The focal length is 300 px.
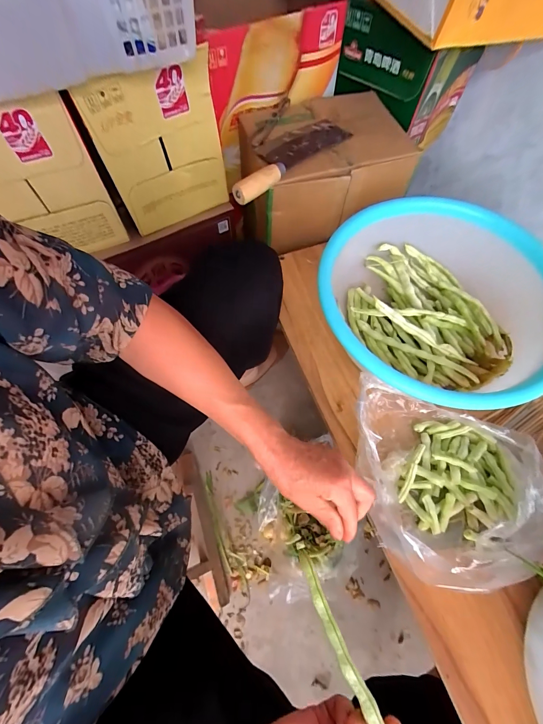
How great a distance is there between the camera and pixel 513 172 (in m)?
0.754

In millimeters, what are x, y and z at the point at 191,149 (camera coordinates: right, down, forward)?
(-148, -386, 584)

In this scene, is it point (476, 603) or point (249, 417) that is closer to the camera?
point (249, 417)

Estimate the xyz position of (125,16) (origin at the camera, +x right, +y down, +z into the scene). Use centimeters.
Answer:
(-17.2, -40.4, 38.3)

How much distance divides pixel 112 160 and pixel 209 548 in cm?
75.6

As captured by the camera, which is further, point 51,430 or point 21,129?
point 21,129

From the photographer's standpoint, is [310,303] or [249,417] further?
[310,303]

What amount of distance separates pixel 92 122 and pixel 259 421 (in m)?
0.510

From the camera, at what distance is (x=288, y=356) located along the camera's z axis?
816 millimetres

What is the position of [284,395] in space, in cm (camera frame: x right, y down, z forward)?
(3.6, 9.7, 82.4)

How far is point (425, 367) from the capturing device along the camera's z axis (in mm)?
494

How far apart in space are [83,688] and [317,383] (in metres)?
0.423

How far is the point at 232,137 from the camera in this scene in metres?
0.656

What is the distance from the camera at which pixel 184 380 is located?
0.304 meters

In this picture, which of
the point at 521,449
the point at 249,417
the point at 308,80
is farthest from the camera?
the point at 308,80

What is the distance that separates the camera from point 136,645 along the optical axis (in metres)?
0.263

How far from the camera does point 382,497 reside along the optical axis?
0.390m

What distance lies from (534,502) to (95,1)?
754mm

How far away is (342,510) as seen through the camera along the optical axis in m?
0.307

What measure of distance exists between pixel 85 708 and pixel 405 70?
0.990 metres

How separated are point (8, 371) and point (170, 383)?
0.127m

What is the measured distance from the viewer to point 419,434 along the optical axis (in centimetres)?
46.6

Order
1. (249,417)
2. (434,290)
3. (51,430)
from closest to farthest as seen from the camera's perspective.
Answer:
(51,430) → (249,417) → (434,290)
